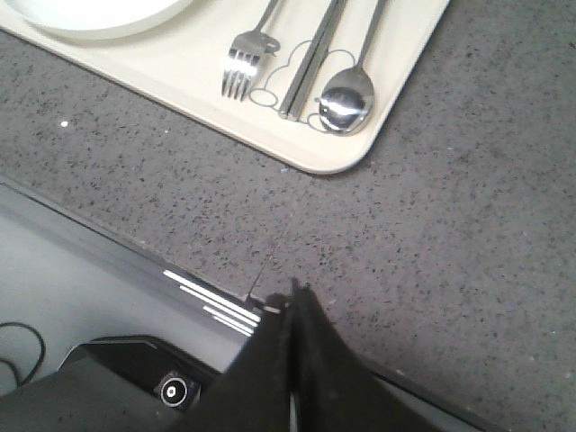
Estimate how far from the lens the spot at pixel (192, 254) is. (Unit: inches) No need to be exact. 11 inches.
Estimate how far from the lens the spot at pixel (419, 221) is. (Unit: inches) No need to be exact. 11 inches.
Estimate how far from the lens the spot at pixel (344, 90) is. (Unit: inches) No need to be exact. 12 inches.
